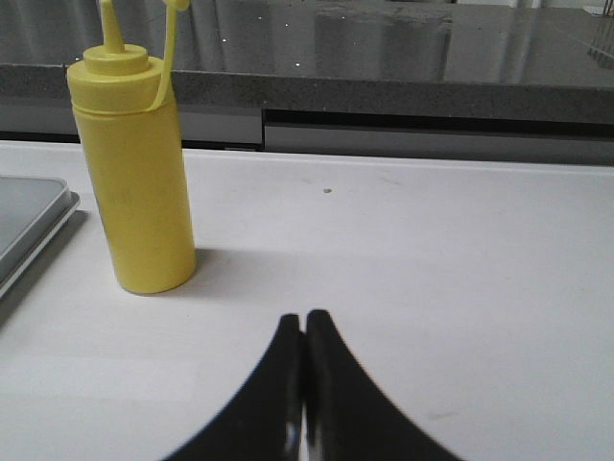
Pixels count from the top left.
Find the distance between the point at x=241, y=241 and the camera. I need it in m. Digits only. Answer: 0.424
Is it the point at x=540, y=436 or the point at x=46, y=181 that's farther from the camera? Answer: point at x=46, y=181
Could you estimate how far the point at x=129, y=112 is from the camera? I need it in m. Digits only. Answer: 0.283
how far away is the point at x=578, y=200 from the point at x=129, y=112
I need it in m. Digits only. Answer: 0.447
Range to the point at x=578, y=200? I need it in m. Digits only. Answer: 0.497
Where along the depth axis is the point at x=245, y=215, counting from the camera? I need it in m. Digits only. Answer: 0.462
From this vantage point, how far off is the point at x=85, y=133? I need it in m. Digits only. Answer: 0.291
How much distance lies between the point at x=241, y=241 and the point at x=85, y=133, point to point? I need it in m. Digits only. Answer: 0.170
